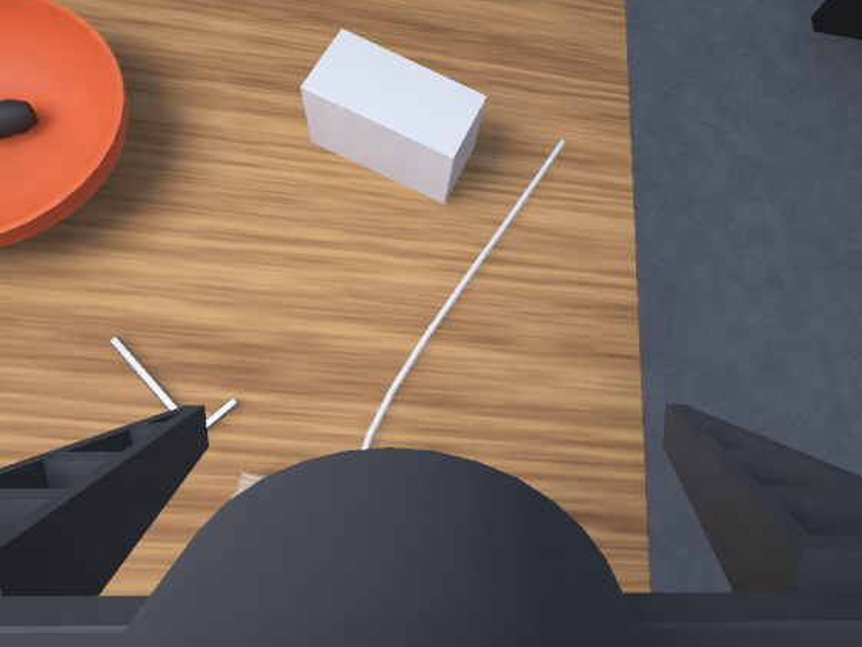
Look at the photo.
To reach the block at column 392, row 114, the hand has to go left.
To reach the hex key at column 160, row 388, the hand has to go left.
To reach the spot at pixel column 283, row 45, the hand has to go left.
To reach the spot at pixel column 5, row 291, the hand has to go left.
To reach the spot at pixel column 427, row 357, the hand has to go left.
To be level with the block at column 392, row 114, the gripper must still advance 213mm.
